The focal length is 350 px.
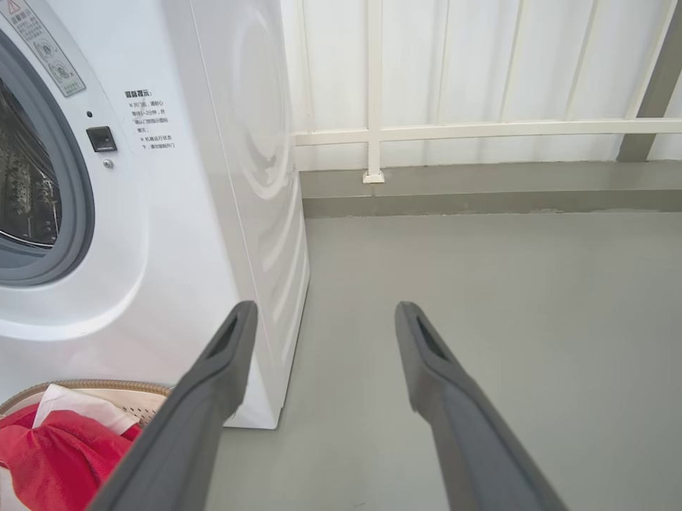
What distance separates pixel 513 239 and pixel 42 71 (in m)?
1.145

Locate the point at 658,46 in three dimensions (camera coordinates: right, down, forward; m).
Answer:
(1.030, -0.679, 1.196)

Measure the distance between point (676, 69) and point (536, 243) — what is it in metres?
0.787

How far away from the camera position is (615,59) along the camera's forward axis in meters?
1.246

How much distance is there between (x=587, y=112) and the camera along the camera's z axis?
133.0 centimetres

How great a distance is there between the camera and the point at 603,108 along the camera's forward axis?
1.320 metres

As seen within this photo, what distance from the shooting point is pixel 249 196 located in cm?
44.8

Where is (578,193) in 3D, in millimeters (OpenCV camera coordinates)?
(778, -202, 1206)

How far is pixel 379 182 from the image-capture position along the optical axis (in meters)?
1.328

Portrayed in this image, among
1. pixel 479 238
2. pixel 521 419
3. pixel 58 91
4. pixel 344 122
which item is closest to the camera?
pixel 58 91

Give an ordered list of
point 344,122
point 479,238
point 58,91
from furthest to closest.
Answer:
1. point 344,122
2. point 479,238
3. point 58,91

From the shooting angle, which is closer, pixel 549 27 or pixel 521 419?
pixel 521 419

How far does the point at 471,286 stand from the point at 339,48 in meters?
0.891

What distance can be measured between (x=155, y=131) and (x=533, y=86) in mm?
1364

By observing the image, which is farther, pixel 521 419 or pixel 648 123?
pixel 648 123

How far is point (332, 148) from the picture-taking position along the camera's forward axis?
1.401 m

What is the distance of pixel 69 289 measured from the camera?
43.5 centimetres

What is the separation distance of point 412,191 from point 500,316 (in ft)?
1.885

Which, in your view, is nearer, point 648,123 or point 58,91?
point 58,91

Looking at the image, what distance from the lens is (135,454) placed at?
0.056m

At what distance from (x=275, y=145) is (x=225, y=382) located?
570mm

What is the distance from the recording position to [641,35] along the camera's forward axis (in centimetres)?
119.8

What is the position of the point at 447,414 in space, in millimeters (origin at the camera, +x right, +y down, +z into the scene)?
(23, 35, 75)
